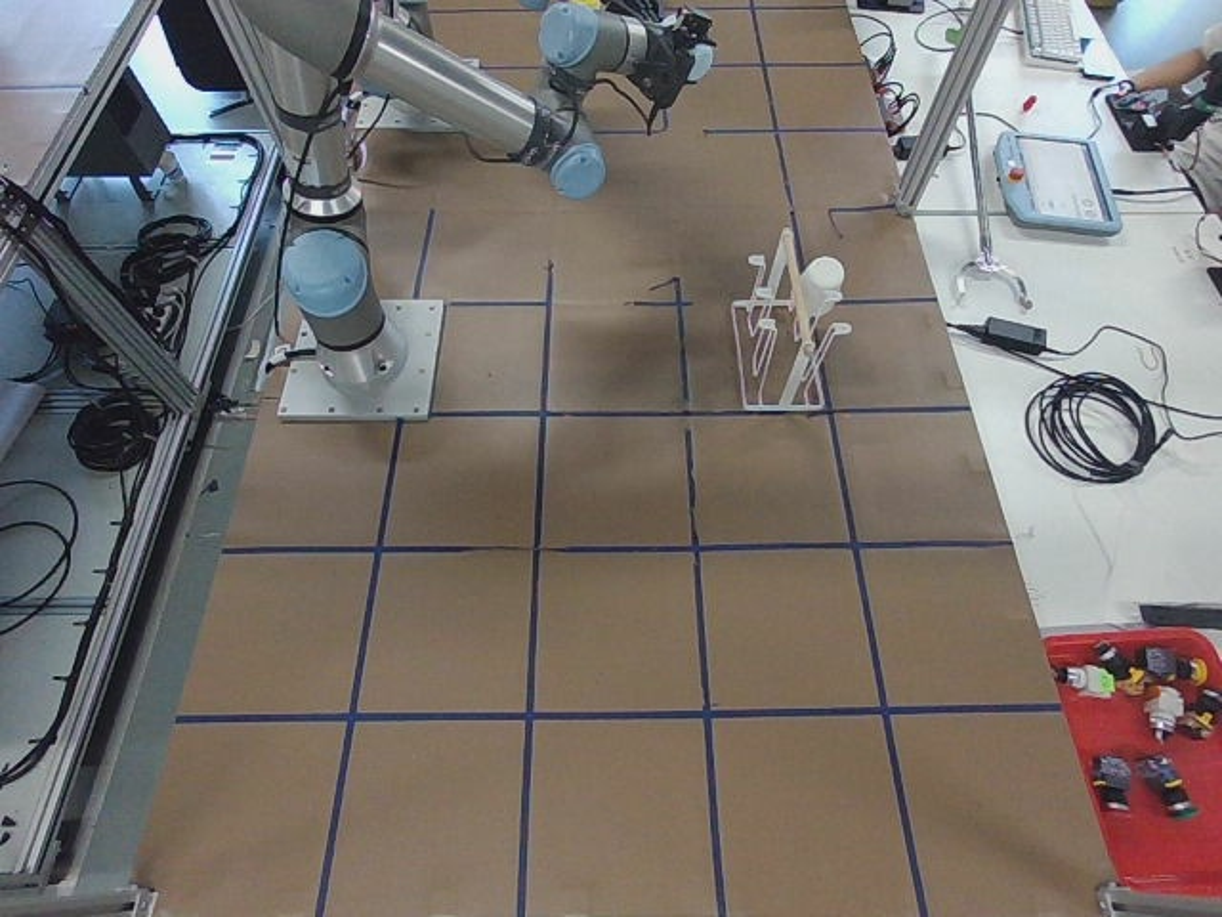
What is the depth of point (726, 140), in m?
1.52
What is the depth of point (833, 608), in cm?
101.0
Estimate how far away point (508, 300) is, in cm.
130.1
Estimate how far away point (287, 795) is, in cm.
89.9
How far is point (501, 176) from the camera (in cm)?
146.5
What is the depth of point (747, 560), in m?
1.05
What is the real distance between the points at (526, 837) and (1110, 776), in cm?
77.3
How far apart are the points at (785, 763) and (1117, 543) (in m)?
0.68
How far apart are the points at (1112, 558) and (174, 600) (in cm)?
209.2
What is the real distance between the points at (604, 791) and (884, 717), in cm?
38.4
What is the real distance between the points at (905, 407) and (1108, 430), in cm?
38.4
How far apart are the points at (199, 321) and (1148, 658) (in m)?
2.40
